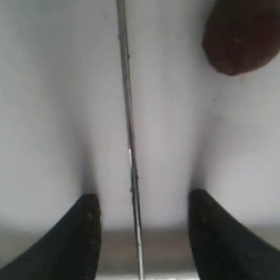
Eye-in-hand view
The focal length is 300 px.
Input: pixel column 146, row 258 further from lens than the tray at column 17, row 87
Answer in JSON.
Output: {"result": true}
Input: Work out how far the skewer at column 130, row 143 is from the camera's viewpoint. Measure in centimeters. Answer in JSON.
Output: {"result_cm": 11.8}
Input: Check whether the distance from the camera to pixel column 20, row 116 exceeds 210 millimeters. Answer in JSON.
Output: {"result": false}
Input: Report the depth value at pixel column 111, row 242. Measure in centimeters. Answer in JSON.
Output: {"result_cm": 13.5}
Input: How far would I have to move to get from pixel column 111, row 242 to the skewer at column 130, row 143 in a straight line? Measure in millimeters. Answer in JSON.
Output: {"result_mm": 47}
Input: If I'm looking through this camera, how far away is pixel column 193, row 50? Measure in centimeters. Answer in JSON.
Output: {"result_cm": 10.9}
